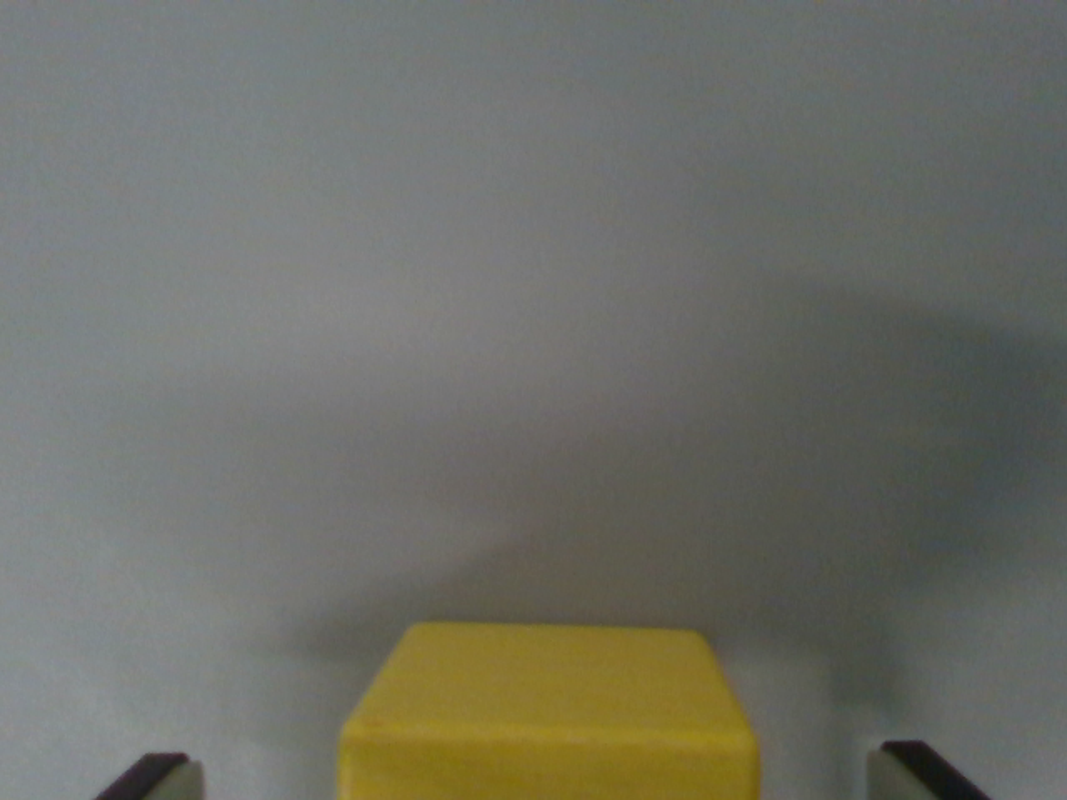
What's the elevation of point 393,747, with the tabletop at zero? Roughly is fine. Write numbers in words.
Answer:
forty-two millimetres
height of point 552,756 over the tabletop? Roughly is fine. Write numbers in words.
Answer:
forty-two millimetres
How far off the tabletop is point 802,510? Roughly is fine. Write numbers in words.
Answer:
zero millimetres
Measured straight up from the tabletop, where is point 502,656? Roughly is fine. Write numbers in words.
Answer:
sixteen millimetres
